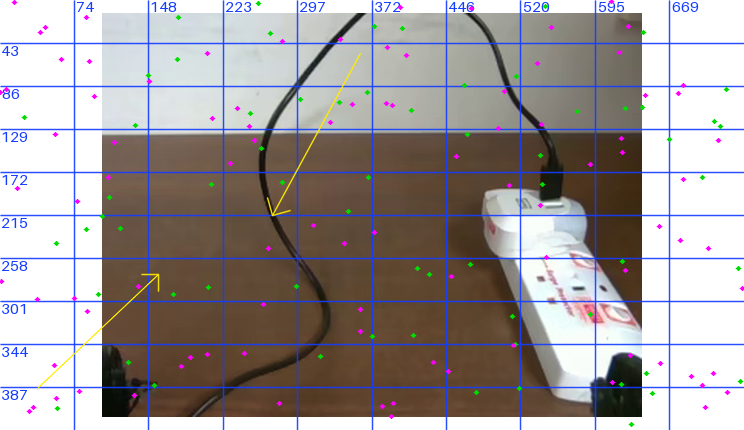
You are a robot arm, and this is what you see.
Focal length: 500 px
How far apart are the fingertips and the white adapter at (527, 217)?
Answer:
284 millimetres
